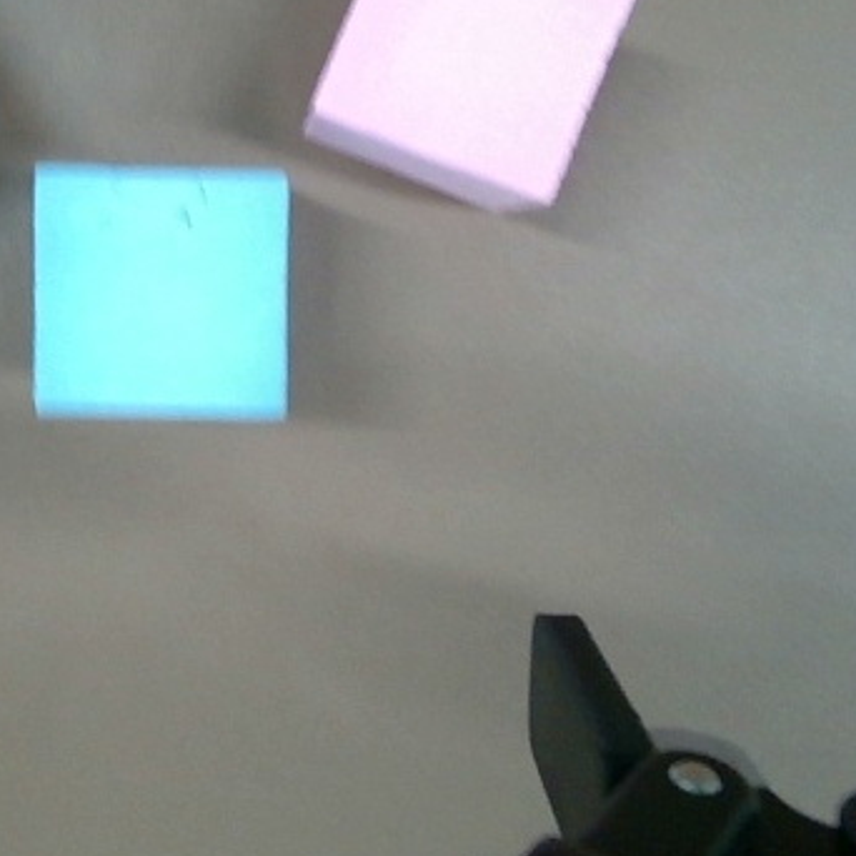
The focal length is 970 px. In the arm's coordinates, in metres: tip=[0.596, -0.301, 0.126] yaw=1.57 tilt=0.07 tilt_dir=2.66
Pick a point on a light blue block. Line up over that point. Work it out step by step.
Light blue block: pixel (161, 264)
Where the gripper would land: (260, 491)
Offset right in the image ≈ -0.021 m
Offset up in the image ≈ 0.070 m
Image right, in the arm's axes = (cos(yaw), sin(yaw)) = (cos(1.57), sin(1.57)) = (0.001, 1.000)
Image up, in the arm's axes = (-sin(yaw), cos(yaw)) = (-1.000, 0.001)
Move = offset right · image right + offset up · image up = -0.021 · (0.001, 1.000) + 0.070 · (-1.000, 0.001) = (-0.070, -0.021) m
New position = tip + move = (0.596, -0.301) + (-0.070, -0.021) = (0.526, -0.322) m
Distance to move = √((-0.070)² + (-0.021)²) = 0.073 m
Lined up already (within 0.02 m)? 0.073 ≥ 0.02, so no
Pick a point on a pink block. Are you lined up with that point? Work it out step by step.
Pink block: pixel (484, 26)
Where the gripper would land: (260, 491)
Offset right in the image ≈ 0.057 m
Offset up in the image ≈ 0.124 m
Image right, in the arm's axes = (cos(yaw), sin(yaw)) = (cos(1.57), sin(1.57)) = (0.001, 1.000)
Image up, in the arm's axes = (-sin(yaw), cos(yaw)) = (-1.000, 0.001)
Move = offset right · image right + offset up · image up = 0.057 · (0.001, 1.000) + 0.124 · (-1.000, 0.001) = (-0.124, 0.057) m
New position = tip + move = (0.596, -0.301) + (-0.124, 0.057) = (0.472, -0.244) m
Distance to move = √((-0.124)² + 0.057²) = 0.136 m
Lined up (within 0.02 m)? 0.136 ≥ 0.02, so no
